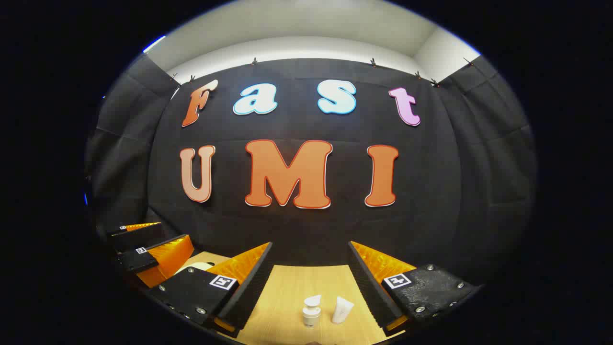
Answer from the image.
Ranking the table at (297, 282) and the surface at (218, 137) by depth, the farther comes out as the surface at (218, 137).
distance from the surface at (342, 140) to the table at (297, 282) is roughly 73.8 centimetres
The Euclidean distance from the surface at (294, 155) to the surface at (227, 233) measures 54.4 centimetres.
